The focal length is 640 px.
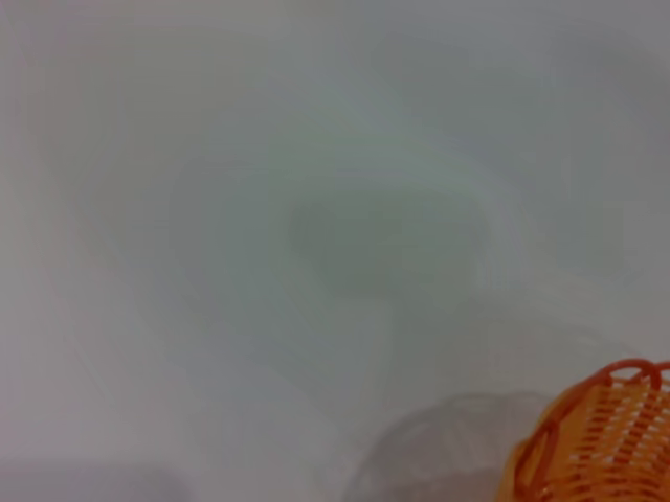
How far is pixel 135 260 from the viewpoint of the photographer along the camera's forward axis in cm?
27.5

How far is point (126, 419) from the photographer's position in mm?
241

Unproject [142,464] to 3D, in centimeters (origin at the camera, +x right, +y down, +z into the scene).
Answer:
(-6.7, 7.7, 23.4)

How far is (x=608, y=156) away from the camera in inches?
15.20

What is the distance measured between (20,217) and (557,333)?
25.0 centimetres

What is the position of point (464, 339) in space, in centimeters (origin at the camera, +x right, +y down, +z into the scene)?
(6.3, 4.0, 29.7)

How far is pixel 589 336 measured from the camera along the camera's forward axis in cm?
31.6

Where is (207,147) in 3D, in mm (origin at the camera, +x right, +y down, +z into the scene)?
(-59, -52, 315)

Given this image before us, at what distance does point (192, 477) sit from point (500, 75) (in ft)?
0.98

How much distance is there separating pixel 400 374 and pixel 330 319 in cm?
3.9

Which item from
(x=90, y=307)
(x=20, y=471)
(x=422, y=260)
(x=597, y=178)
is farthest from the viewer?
(x=597, y=178)

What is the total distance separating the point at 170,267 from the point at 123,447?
7.8cm

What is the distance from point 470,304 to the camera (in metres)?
0.31

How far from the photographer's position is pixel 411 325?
293 millimetres

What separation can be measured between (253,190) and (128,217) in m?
0.06

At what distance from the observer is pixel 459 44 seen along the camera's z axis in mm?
404

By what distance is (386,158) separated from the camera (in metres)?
0.34

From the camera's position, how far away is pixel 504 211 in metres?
0.34

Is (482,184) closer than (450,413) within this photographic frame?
No

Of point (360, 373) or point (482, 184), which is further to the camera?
point (482, 184)

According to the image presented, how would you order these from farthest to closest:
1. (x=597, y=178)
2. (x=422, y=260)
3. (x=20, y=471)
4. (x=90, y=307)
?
(x=597, y=178)
(x=422, y=260)
(x=90, y=307)
(x=20, y=471)

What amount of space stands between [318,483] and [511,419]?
92 millimetres

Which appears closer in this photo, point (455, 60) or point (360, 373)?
point (360, 373)
